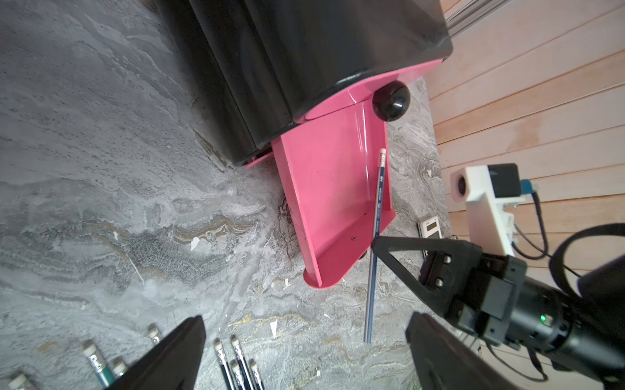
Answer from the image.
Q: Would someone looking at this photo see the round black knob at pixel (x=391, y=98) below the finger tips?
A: no
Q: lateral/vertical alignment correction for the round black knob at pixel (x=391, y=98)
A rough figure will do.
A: 7 centimeters to the right; 8 centimeters up
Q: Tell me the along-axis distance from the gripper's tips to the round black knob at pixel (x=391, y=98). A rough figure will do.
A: 13 centimeters
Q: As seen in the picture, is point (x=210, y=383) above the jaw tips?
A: no
